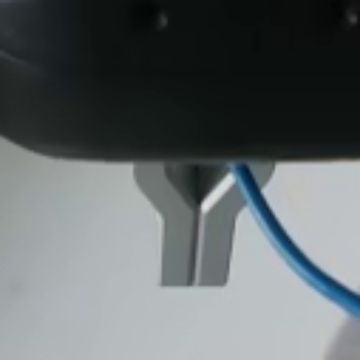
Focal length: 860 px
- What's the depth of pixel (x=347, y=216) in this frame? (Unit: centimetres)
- 108.4 centimetres
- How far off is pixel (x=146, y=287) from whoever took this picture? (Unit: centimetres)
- 119.0 centimetres
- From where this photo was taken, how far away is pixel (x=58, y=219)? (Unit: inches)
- 53.9 inches
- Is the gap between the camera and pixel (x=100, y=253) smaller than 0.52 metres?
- no
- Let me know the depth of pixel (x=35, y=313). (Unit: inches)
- 49.9 inches
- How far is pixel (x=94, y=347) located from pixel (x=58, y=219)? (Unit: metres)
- 0.268 metres
